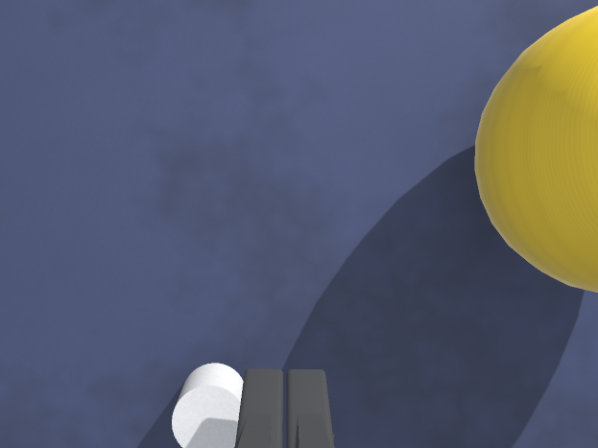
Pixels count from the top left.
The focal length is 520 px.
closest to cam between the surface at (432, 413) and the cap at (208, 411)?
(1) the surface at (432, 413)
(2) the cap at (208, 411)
(2) the cap at (208, 411)
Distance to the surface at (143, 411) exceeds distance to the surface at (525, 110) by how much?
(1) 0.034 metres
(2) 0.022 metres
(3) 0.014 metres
(1) 0.034 metres
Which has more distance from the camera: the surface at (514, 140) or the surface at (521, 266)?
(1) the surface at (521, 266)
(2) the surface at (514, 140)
(1) the surface at (521, 266)
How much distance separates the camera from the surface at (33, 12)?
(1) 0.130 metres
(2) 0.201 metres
(1) 0.130 metres
